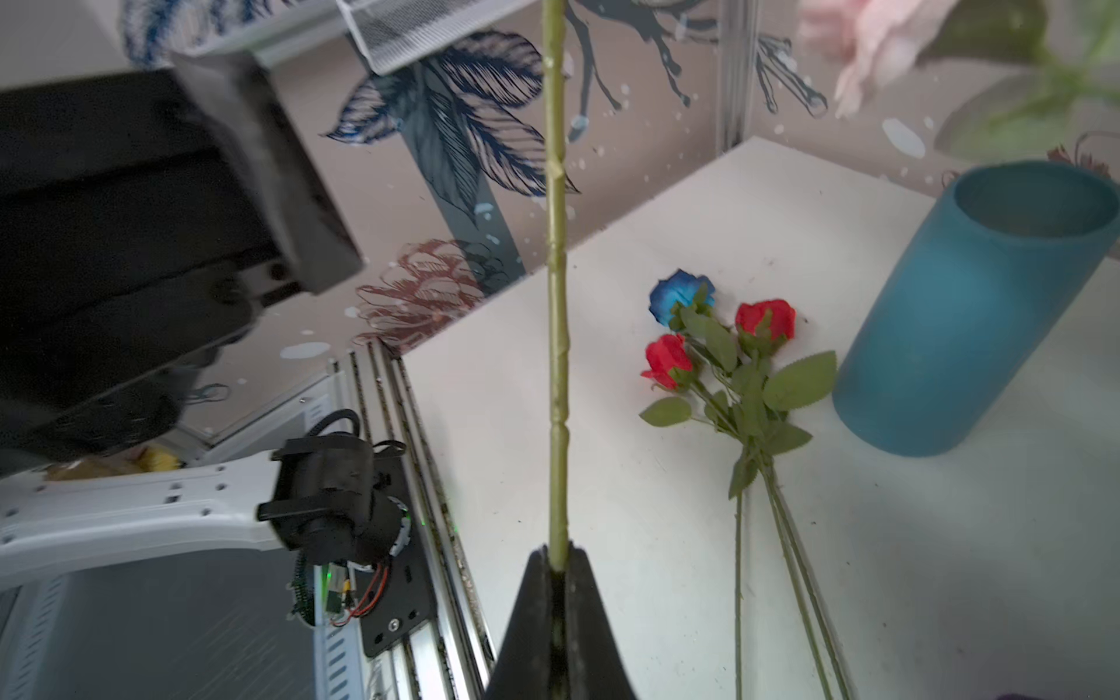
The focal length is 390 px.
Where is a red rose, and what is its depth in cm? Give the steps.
Location: (667, 356)
Edges: (658, 381), (681, 335)
Apparent size = √((681 − 658)² + (381 − 335)²) = 51 px
True size ≈ 5.6 cm
Distance = focal length × true size ÷ apparent size = 390 × 5.6 ÷ 51 = 42.8 cm
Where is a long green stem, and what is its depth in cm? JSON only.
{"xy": [554, 550], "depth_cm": 8.9}
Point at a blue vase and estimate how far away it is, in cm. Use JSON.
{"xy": [958, 351], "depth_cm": 25.0}
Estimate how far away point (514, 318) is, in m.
0.588
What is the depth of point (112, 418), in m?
0.186
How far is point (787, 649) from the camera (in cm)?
29.2
